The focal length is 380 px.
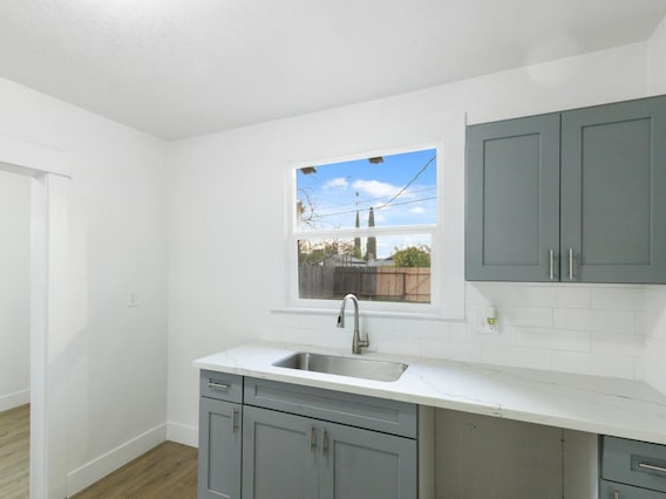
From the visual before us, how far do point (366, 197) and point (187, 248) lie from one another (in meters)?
1.54

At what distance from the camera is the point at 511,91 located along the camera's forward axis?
6.97 ft

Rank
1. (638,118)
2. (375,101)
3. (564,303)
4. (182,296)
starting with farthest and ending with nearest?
(182,296) > (375,101) > (564,303) > (638,118)

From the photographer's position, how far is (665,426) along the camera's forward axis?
4.52 feet

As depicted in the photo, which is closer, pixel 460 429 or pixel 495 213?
pixel 495 213

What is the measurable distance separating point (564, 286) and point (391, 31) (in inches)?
60.2

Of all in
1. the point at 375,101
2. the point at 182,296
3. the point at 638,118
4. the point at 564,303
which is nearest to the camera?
the point at 638,118

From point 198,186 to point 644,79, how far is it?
2866mm

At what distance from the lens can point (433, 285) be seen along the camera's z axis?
237cm

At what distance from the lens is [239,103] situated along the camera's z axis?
8.14ft

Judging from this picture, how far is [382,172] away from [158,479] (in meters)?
2.56

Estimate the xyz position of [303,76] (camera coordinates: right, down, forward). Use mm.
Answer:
(-169, -970, 2141)

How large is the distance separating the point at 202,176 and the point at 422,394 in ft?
7.69

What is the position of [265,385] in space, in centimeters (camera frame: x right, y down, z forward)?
(-36, 72, 202)

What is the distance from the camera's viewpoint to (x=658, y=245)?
159 cm

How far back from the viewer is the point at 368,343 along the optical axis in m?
2.43

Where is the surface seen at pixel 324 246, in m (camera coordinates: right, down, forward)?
(-0.06, -0.02, 2.75)

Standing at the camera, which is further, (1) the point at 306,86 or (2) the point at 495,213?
(1) the point at 306,86

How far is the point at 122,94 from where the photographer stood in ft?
7.60

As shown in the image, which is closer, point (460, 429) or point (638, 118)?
point (638, 118)

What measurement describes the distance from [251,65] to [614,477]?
2397mm

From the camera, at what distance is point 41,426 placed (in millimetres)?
2282

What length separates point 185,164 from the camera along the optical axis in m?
3.13
